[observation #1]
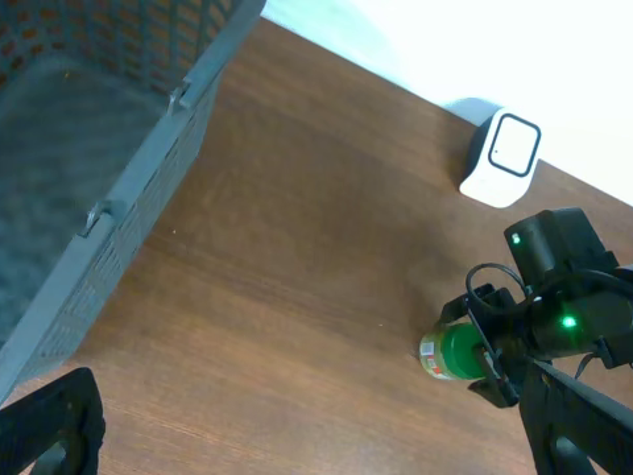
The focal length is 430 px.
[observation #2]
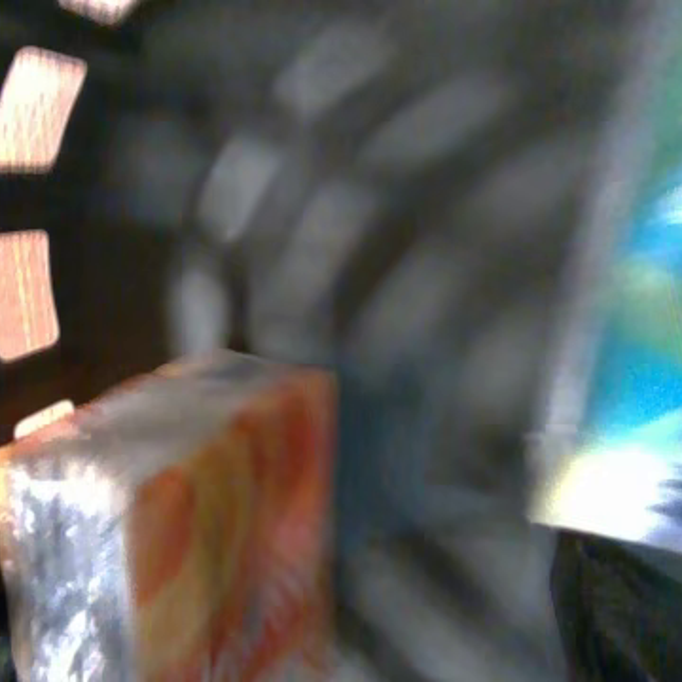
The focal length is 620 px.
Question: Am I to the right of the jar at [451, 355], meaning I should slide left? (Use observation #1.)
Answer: No

